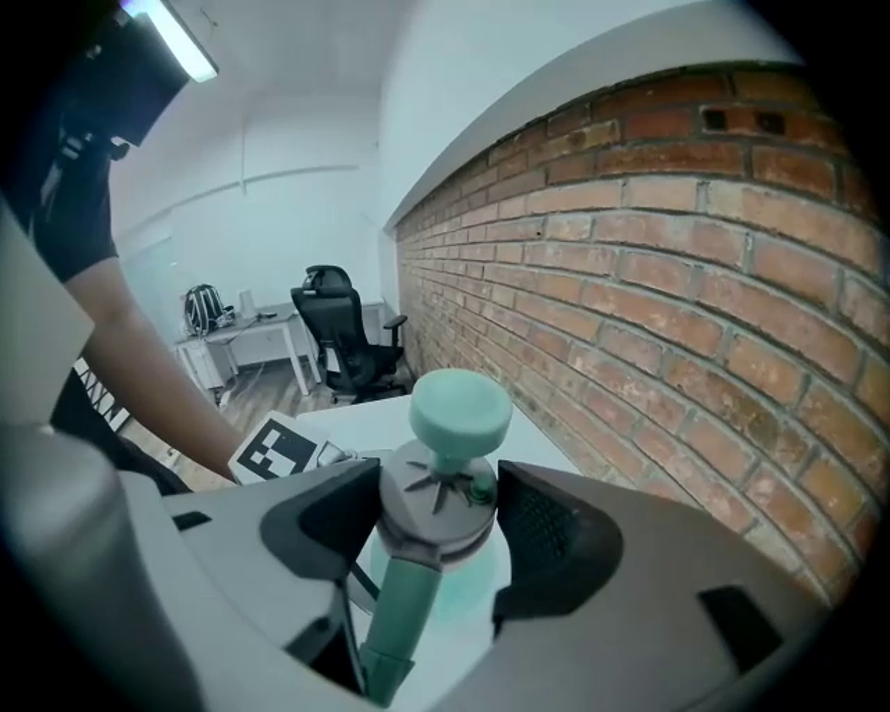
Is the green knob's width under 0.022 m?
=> no
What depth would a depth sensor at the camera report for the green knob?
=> The green knob sits about 0.066 m away.
